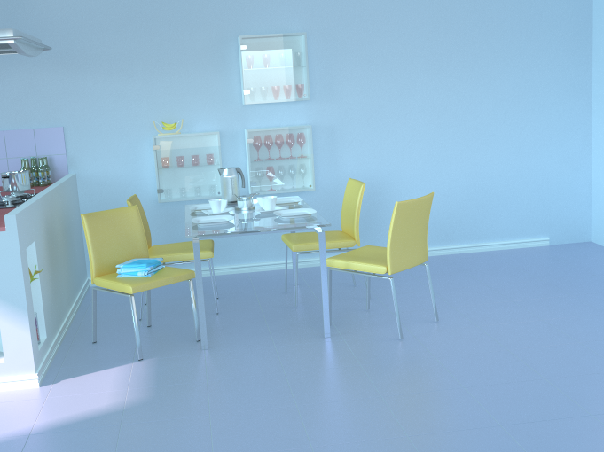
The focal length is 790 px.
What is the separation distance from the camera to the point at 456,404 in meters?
3.12

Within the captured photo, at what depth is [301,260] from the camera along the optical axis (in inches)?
224

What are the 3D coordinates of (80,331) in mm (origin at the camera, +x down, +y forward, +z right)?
(598, 4400, -1251)

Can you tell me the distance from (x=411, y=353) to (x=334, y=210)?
2.08m

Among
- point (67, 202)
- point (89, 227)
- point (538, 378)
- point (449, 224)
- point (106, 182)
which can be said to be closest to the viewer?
point (538, 378)

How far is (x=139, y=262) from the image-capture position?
13.2ft

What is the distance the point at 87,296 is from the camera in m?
5.21

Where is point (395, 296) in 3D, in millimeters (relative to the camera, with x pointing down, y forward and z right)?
(352, 3930, 464)

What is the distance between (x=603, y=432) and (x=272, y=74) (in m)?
3.30

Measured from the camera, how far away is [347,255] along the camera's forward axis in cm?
419

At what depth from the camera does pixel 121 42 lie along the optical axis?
527 cm

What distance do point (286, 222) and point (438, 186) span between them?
78.3 inches

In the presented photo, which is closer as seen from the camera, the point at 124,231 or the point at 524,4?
the point at 124,231

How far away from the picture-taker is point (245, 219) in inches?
168

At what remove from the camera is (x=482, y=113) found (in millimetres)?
5715

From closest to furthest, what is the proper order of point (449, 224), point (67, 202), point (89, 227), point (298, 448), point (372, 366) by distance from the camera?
1. point (298, 448)
2. point (372, 366)
3. point (89, 227)
4. point (67, 202)
5. point (449, 224)

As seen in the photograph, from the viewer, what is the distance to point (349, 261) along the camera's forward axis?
4058mm

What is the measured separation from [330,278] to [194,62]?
204 cm

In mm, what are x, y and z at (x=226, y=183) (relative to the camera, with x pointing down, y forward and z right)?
(-266, 4861, -467)

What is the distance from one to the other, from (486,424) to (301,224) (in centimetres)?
148

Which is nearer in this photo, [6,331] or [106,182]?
[6,331]

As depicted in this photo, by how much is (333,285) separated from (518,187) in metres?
1.71

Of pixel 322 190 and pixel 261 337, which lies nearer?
pixel 261 337
